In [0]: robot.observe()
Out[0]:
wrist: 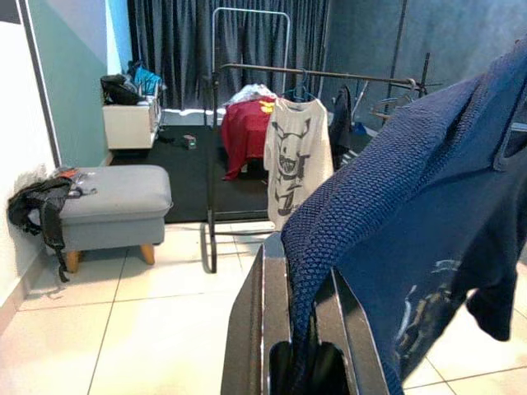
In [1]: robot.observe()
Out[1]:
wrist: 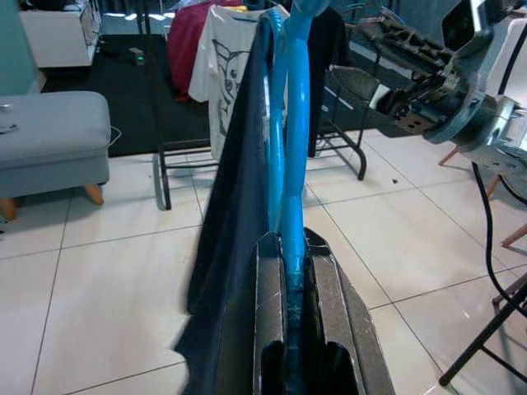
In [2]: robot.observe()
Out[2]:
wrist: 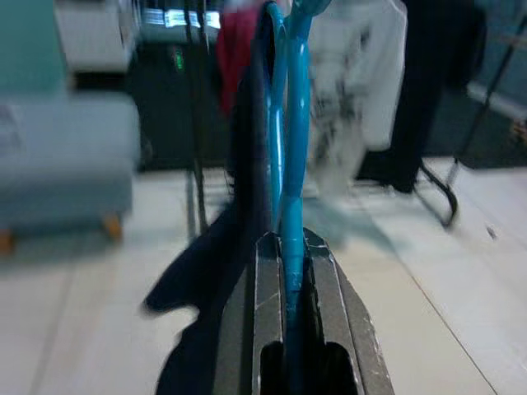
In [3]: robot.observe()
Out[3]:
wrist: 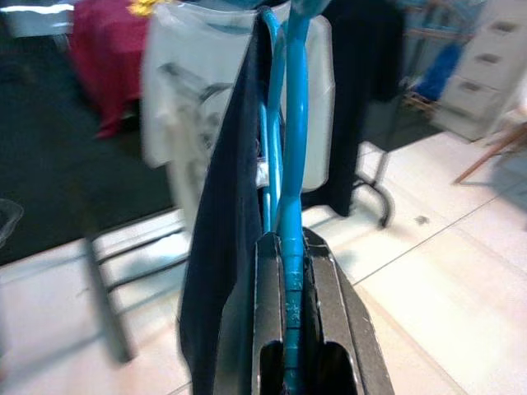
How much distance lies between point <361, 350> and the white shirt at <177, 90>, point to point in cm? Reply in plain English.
Somewhere around 72.8 cm.
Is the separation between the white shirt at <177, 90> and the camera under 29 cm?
No
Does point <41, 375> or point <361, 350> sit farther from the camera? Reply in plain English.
The more distant is point <41, 375>.
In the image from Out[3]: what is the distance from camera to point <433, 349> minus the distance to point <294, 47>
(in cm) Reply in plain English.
I'd say 81.1 cm.
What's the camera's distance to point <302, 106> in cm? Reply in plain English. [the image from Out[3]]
The depth is 9.1 cm.
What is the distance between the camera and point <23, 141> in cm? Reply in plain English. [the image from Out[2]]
Looks like 87.8 cm.
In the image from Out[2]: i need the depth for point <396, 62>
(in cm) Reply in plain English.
I'd estimate 83.7 cm.
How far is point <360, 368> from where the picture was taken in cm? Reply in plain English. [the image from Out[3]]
Close to 6.1 cm.
